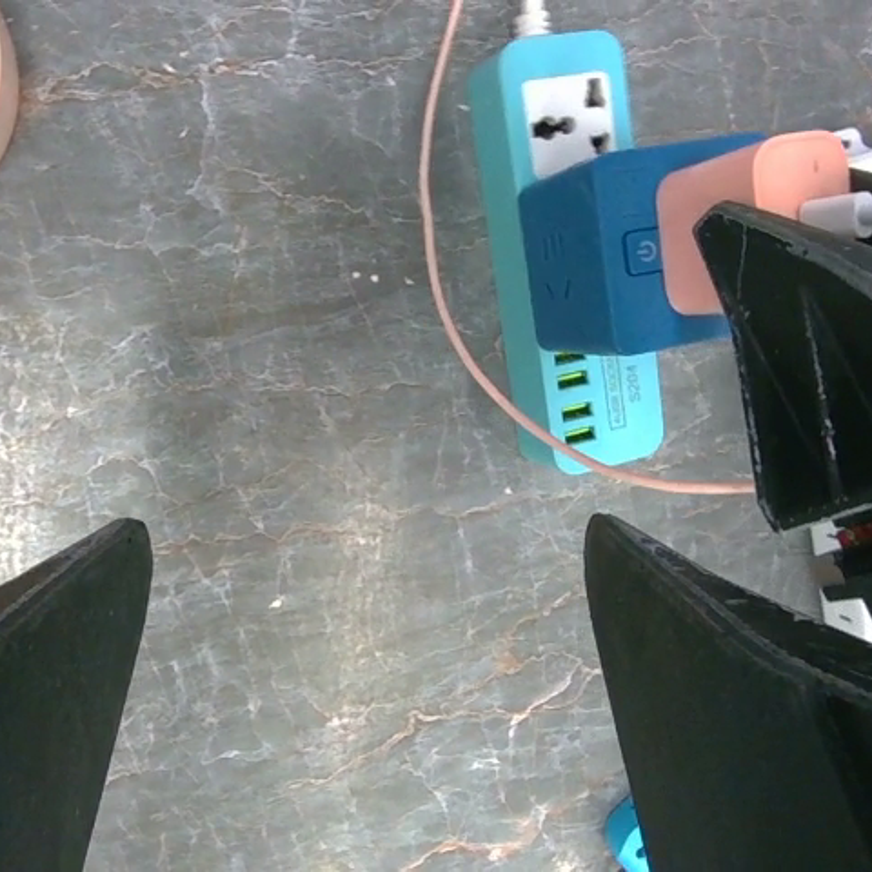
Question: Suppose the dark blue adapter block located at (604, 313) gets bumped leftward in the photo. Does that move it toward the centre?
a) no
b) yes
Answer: b

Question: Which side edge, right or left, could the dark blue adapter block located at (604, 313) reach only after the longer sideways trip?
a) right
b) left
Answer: b

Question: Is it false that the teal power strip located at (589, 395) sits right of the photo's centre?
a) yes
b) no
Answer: b

